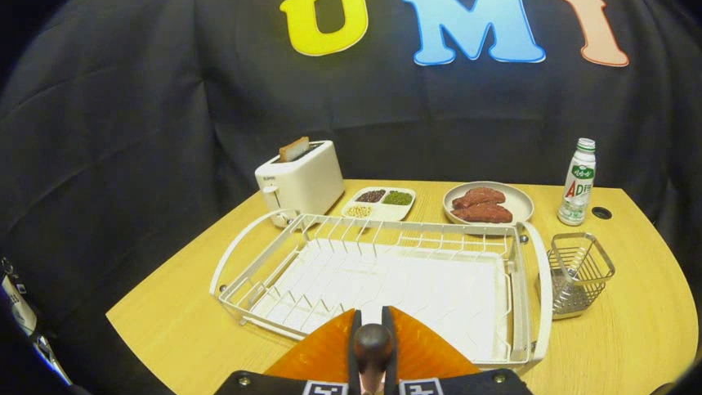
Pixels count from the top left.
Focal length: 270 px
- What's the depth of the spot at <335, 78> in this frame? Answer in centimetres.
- About 76.4 centimetres
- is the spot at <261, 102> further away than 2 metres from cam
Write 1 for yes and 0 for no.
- 0
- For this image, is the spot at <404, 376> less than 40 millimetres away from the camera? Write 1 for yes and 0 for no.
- 0
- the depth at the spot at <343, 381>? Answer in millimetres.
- About 74 millimetres
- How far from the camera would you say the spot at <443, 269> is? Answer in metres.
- About 0.400 metres
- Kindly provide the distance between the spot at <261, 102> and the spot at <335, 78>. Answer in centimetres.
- About 31.1 centimetres
